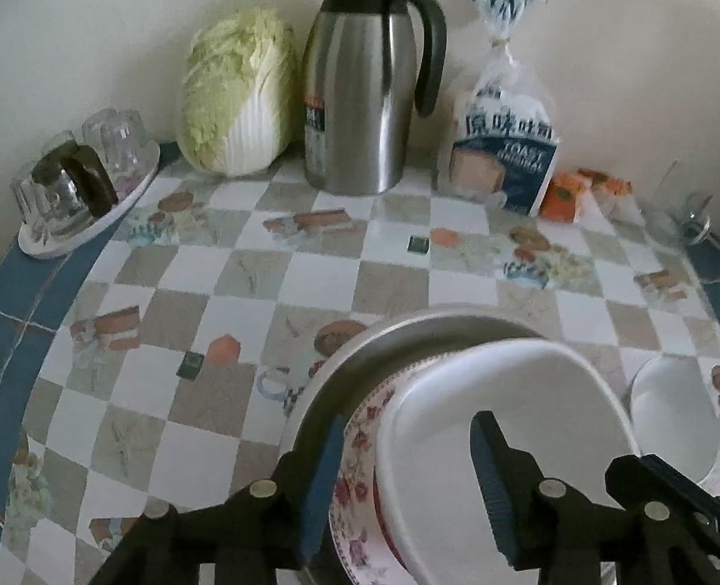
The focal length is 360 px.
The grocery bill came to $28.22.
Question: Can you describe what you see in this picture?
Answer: A checkered tabletop holds a metal basin with dishes in it, with a cabbage, a steel jug, a bag of bread and some glassware around it, and my dark gripper is in the foreground.

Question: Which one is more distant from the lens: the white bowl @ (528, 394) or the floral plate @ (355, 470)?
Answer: The floral plate

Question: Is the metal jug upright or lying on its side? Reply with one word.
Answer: Upright

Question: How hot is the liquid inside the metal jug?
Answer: I can't tell the temperature of anything inside the jug from a photo.

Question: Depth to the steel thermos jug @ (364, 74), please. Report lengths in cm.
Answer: 32.1 cm

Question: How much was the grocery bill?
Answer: It was $28.22.

